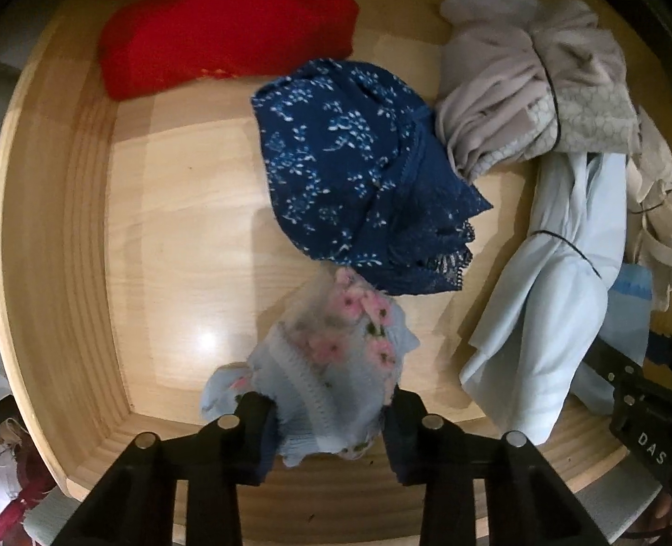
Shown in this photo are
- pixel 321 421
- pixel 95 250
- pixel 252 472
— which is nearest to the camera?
pixel 252 472

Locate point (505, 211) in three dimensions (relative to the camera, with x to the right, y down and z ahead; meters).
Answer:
(0.087, -0.033, 0.126)

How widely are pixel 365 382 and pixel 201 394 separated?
0.094 meters

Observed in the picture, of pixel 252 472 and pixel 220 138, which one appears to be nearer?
pixel 252 472

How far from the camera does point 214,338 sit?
0.125 meters

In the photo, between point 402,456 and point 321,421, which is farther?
point 321,421

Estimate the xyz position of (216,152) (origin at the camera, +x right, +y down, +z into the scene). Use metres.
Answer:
(-0.055, -0.056, 0.116)

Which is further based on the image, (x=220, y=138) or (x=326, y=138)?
(x=220, y=138)

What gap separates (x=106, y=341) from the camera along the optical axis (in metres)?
0.115

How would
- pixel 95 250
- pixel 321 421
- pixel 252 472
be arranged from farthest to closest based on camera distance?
1. pixel 95 250
2. pixel 321 421
3. pixel 252 472

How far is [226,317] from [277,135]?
82 millimetres

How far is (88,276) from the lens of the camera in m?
0.104

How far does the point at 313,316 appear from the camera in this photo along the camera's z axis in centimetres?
9.8

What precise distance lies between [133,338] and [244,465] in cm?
10.5

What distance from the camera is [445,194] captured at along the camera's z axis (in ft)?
0.306

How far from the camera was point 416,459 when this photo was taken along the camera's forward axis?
0.062m

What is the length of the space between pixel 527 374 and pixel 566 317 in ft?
0.102

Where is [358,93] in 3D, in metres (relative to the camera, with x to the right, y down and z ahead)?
(0.008, -0.063, 0.086)

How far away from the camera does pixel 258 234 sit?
121 mm

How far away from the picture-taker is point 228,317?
0.124m

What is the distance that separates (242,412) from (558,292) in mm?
135

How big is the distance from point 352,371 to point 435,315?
6.1 centimetres

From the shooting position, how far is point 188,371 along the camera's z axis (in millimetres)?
126
